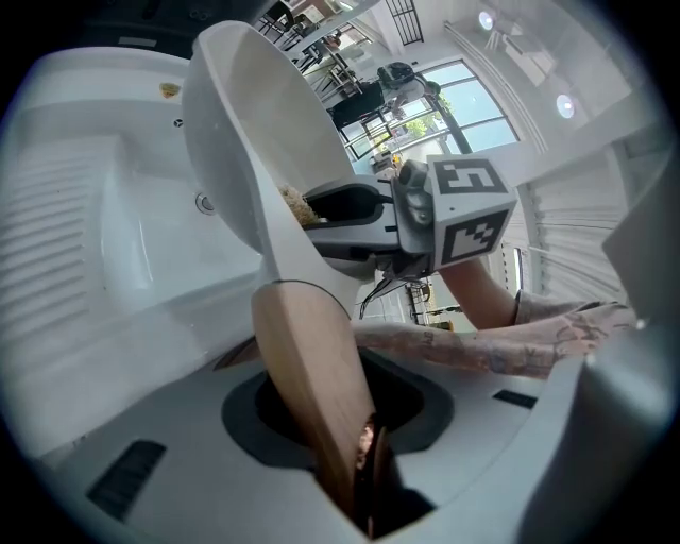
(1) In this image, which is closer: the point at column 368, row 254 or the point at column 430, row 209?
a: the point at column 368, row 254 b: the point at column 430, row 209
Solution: b: the point at column 430, row 209
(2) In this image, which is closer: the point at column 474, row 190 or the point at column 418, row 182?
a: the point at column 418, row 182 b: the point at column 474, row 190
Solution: b: the point at column 474, row 190
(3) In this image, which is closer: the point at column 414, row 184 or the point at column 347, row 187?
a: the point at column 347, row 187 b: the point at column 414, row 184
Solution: b: the point at column 414, row 184
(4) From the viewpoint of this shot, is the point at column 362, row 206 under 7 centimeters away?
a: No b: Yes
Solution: a: No
